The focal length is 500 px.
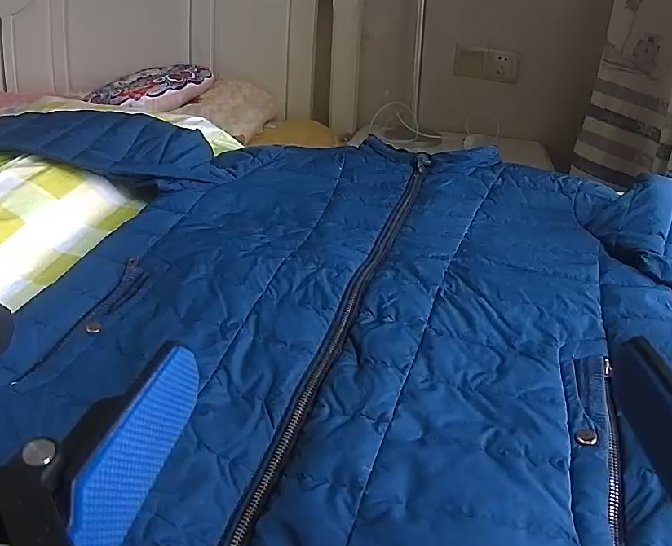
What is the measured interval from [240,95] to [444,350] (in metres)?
1.159

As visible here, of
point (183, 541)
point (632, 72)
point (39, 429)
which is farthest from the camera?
point (632, 72)

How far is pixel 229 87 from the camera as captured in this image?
1332 mm

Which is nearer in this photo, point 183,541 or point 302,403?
point 183,541

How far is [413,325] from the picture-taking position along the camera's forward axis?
0.373 meters

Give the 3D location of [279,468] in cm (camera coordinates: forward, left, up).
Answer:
(26.3, 3.3, -10.7)

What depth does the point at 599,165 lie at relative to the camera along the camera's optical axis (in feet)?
3.294

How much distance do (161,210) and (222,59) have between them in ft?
3.396

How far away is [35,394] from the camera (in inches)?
11.72

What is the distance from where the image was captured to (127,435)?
91mm

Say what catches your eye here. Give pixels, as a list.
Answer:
- nightstand [449,145]

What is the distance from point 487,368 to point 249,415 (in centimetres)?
16.1

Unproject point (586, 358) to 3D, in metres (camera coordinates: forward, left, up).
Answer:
(0.338, -0.181, -0.068)

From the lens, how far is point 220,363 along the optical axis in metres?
0.335

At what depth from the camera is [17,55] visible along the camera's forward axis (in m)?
1.556

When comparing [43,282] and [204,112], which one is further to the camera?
[204,112]

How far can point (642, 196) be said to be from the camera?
481 millimetres

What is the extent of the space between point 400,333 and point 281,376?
9.3 centimetres
